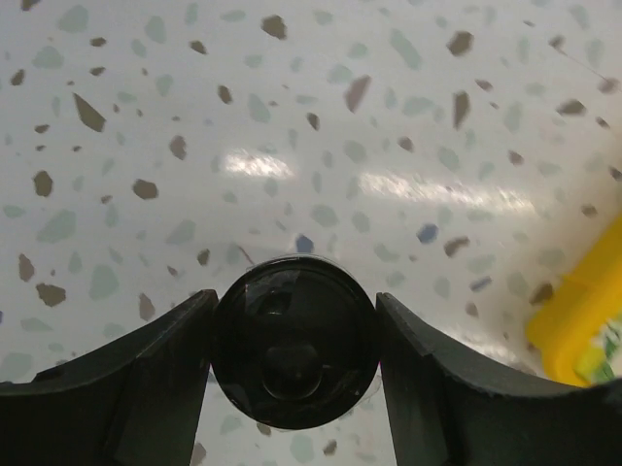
3D dist point 1,228 to point 262,224 (centimetres): 19.4
point 449,296 z-depth (centimetres): 27.5
distance from camera to point 376,231 (centimetres): 27.2
